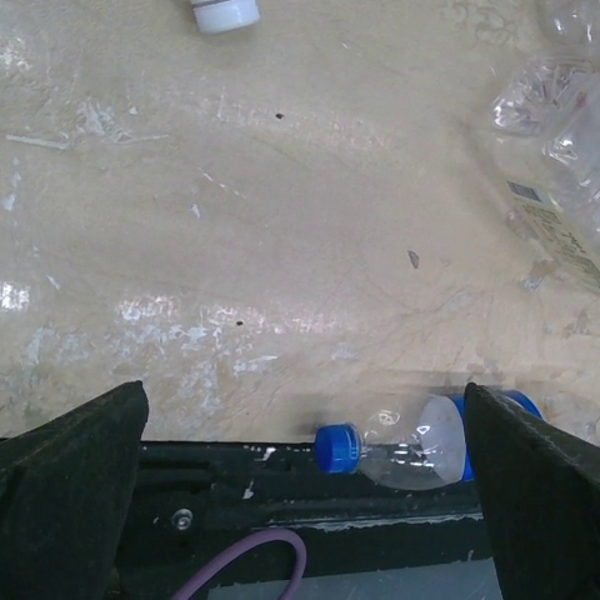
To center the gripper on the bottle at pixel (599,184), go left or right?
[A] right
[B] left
A
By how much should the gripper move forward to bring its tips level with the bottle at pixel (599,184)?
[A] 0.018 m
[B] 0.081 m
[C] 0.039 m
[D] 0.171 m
D
